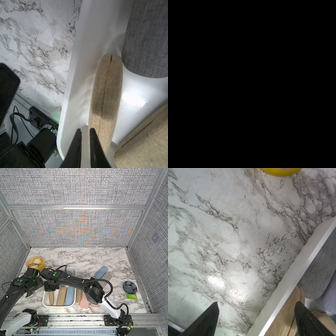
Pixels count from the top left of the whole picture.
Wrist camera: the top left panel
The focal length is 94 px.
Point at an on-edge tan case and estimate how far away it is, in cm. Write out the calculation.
Location: (105, 93)
Edge pixels: (91, 100), (119, 105)
Apparent span = √((119 − 91)² + (105 − 100)²) = 28 px
Actual span ≈ 3.2 cm
Distance = focal length × actual span ÷ apparent span = 94 × 3.2 ÷ 28 = 10.7 cm
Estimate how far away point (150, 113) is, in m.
0.135
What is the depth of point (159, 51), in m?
0.085
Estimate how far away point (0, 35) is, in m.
0.250
